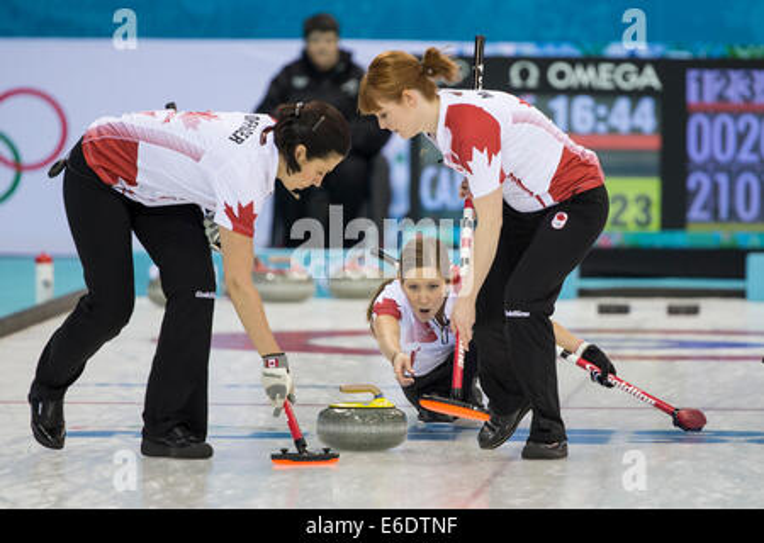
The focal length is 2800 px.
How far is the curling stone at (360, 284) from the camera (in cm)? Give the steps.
Opposite edges: (329, 278), (383, 281)
Actual size ~ 35.9 cm
Size in the image = sqrt((383 - 329)**2 + (281 - 278)**2) = 54 px
Distance from the camera = focal length * actual size / size in the image = 2800 * 35.9 / 54 = 1861.5 cm
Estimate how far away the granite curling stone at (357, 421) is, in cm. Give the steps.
Opposite edges: (317, 417), (407, 417)
Actual size ~ 25.3 cm
Size in the image = 407 - 317 = 90 px
Distance from the camera = focal length * actual size / size in the image = 2800 * 25.3 / 90 = 787.1 cm
